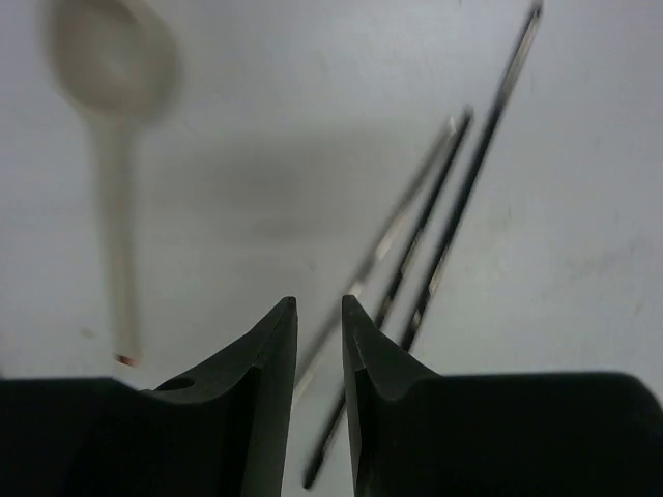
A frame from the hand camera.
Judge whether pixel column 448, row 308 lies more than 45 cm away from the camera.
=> No
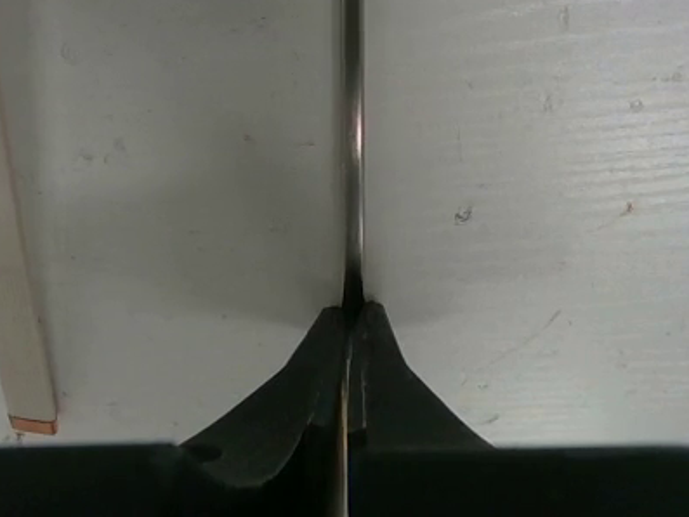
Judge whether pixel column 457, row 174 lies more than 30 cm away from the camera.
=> No
